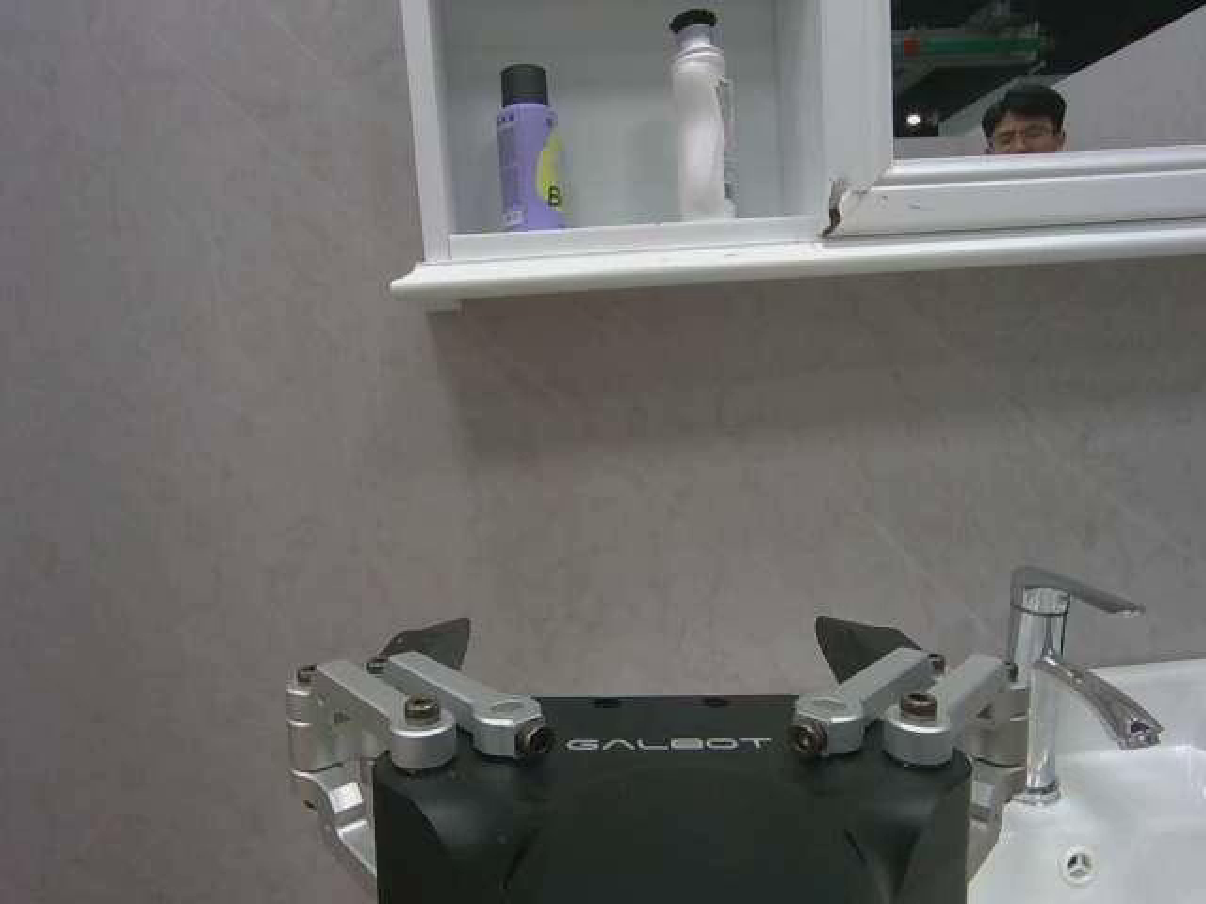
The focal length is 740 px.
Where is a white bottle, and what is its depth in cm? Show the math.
Position in the image: (698, 66)
Opposite edges: (677, 116), (732, 112)
Size in pixels = sqrt((732 - 677)^2 + (116 - 112)^2) = 55 px
Actual size: about 3.8 cm
Depth = focal length * actual size / size in pixels = 740 * 3.8 / 55 = 51.1 cm
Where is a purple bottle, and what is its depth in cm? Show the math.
Position in the image: (530, 142)
Opposite edges: (523, 64), (535, 229)
Size in pixels = sqrt((535 - 523)^2 + (229 - 64)^2) = 165 px
Actual size: about 11.6 cm
Depth = focal length * actual size / size in pixels = 740 * 11.6 / 165 = 52.0 cm
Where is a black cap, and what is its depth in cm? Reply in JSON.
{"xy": [524, 83], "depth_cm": 51.5}
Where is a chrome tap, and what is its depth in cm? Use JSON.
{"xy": [1041, 594], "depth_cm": 56.5}
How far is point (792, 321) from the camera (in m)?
0.614
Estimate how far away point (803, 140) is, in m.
0.532
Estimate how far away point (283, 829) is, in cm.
64.4
